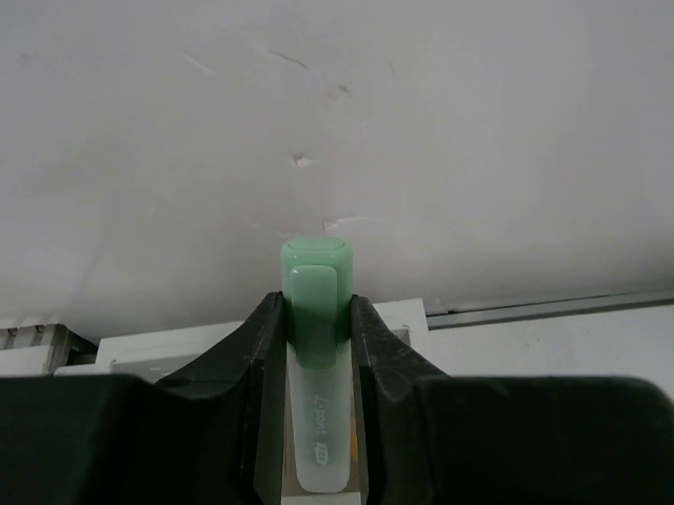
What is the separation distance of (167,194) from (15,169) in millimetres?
83

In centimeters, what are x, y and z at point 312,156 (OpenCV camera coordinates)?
(-1.6, -5.8, 23.4)

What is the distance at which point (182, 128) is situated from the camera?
21.5 cm

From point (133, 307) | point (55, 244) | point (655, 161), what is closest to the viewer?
point (655, 161)

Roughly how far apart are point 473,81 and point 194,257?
225mm

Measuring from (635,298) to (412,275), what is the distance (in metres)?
0.192

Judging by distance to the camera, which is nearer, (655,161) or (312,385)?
(312,385)

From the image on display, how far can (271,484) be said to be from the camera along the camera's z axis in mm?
99

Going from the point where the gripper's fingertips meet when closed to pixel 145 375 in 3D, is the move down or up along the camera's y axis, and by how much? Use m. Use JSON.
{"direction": "down", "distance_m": 0.051}

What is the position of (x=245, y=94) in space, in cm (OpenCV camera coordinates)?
(-4.6, -8.0, 20.0)

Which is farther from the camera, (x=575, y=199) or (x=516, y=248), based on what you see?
(x=516, y=248)

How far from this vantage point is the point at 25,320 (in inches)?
15.40

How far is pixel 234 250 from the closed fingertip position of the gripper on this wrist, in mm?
174

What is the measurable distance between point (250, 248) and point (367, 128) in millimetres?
133

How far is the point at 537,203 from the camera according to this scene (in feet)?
0.900

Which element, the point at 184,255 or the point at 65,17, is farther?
the point at 184,255

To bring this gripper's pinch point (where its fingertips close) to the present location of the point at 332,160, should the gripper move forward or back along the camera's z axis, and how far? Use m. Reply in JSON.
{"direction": "forward", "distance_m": 0.088}

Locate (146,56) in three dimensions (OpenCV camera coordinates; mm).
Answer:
(-86, -90, 182)

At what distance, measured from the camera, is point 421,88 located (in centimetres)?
20.1

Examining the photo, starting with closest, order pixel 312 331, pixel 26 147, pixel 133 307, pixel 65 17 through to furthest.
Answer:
pixel 312 331, pixel 65 17, pixel 26 147, pixel 133 307

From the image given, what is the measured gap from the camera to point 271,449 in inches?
3.87

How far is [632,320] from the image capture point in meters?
0.326

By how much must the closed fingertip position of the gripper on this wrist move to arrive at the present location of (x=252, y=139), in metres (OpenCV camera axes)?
(-0.042, -0.081, 0.073)

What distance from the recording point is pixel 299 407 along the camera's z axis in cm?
15.6

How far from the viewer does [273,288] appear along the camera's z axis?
35.1 cm

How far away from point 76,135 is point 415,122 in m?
0.180

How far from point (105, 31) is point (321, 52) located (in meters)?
0.092
